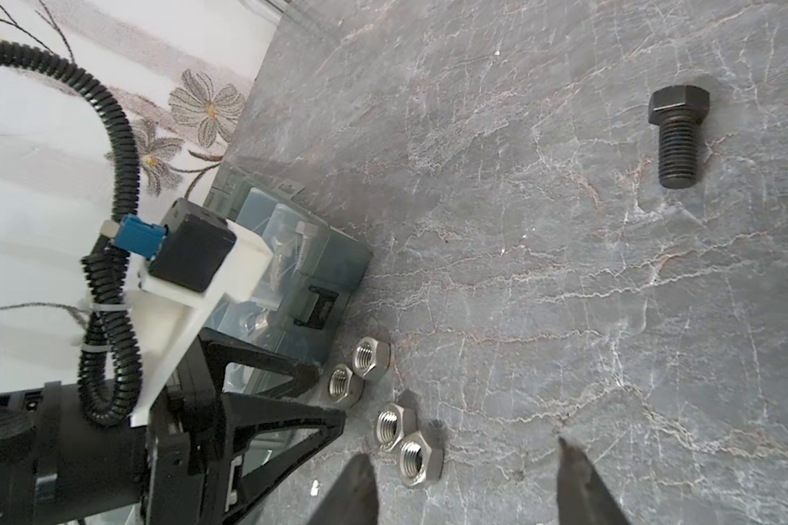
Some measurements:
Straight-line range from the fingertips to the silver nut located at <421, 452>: 0.18 meters.
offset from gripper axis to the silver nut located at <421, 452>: 0.02 meters to the left and 0.14 meters down.
